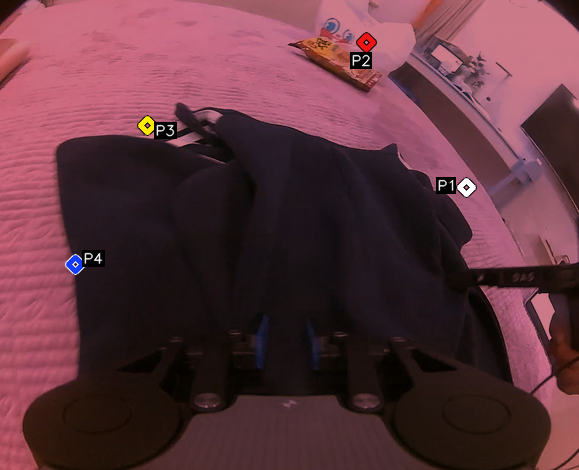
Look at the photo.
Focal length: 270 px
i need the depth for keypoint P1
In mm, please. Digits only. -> 596
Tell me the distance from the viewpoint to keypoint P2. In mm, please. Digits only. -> 710
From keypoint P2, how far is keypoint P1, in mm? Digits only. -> 623
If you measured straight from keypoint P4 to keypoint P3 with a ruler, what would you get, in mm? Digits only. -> 168
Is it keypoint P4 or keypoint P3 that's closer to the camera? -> keypoint P4
